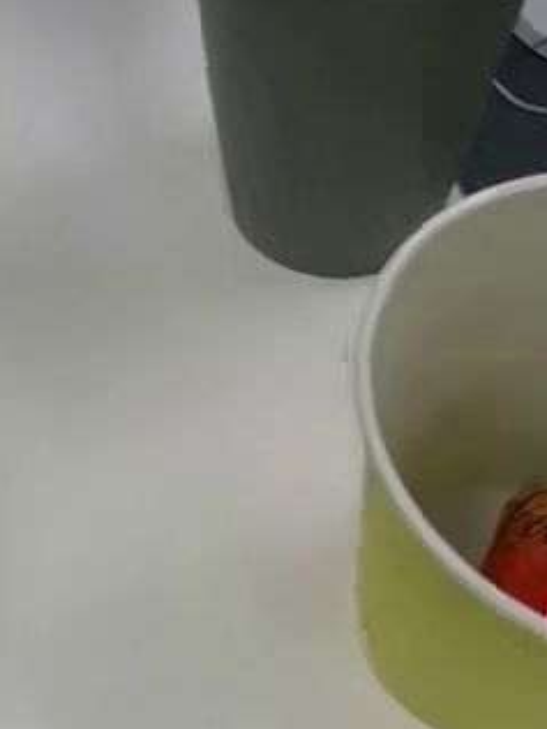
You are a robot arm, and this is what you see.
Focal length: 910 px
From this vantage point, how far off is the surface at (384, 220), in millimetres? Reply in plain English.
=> Approximately 601 mm.
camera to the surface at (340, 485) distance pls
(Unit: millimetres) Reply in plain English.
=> I'd say 552 mm.
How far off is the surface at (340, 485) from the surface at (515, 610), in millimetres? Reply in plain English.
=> Straight line: 292 mm.
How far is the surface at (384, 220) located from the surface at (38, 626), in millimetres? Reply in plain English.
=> The distance is about 329 mm.
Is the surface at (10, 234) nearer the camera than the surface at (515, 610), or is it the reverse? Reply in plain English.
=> The nearer one is the surface at (515, 610).
